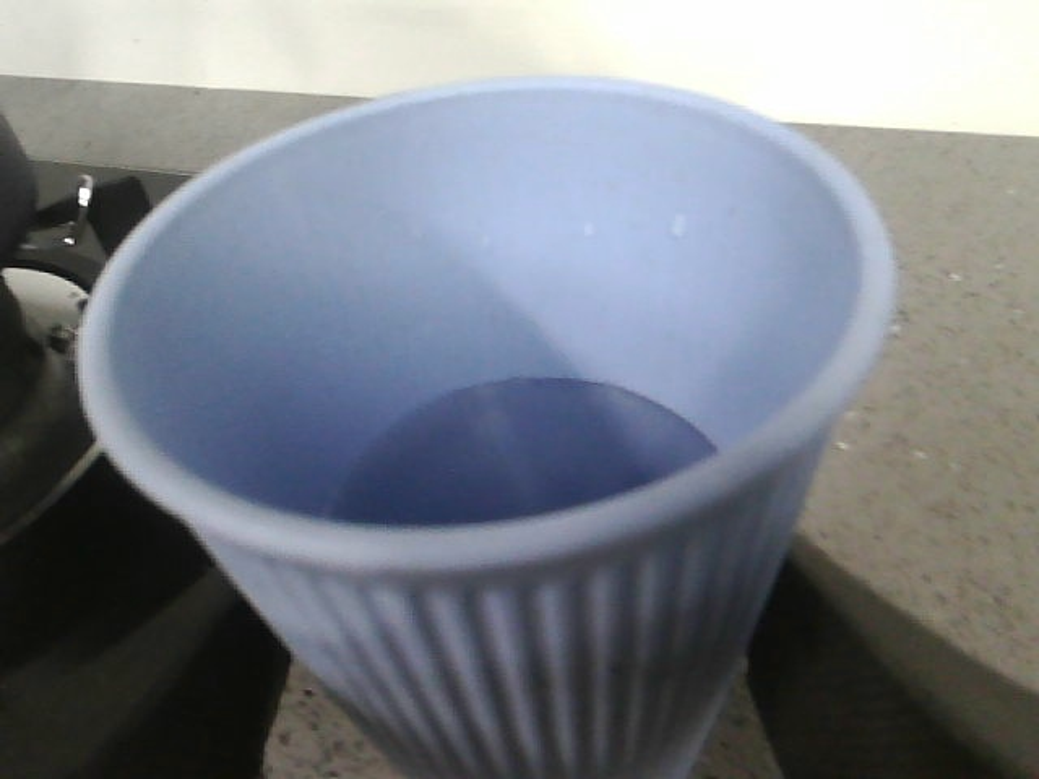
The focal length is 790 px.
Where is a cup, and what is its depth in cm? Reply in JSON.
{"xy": [486, 323], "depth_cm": 13.1}
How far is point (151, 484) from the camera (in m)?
0.07
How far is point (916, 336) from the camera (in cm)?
27.5
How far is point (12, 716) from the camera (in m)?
0.07
